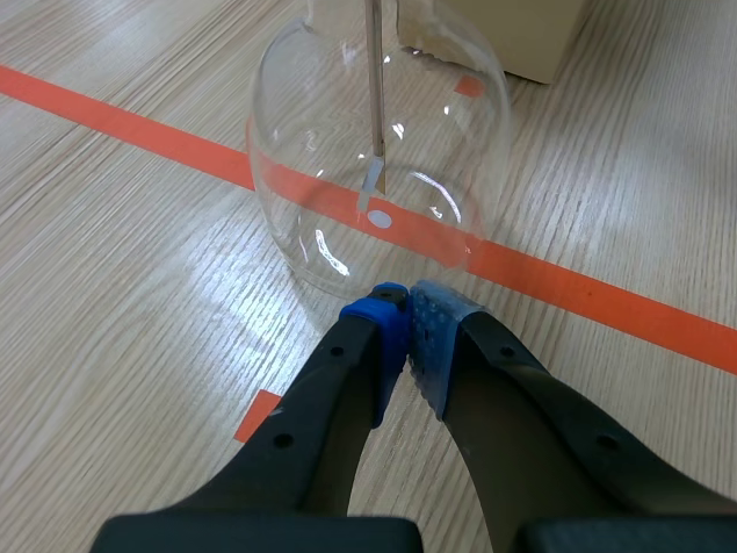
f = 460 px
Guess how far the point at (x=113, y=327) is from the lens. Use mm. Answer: 187 millimeters from the camera.
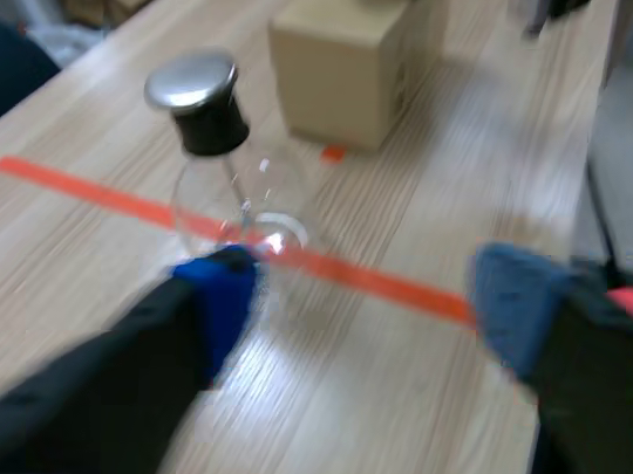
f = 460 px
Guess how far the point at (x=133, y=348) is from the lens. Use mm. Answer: 83 millimeters from the camera.
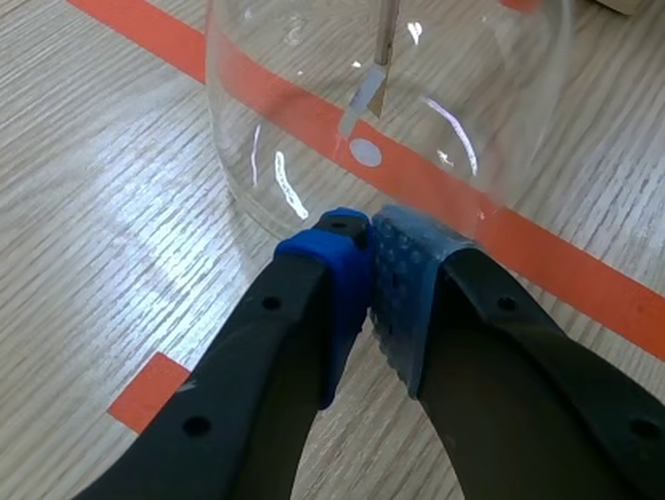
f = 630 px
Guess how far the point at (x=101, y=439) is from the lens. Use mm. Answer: 158 millimeters from the camera.
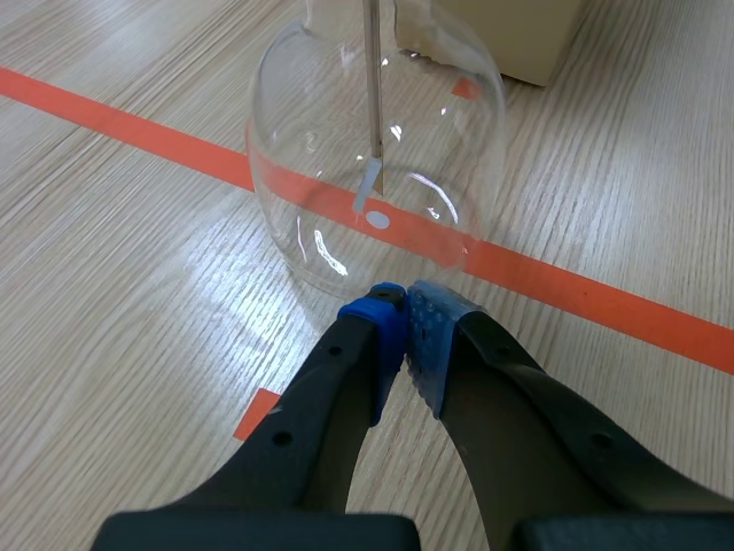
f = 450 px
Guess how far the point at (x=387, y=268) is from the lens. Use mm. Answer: 196 millimeters from the camera.
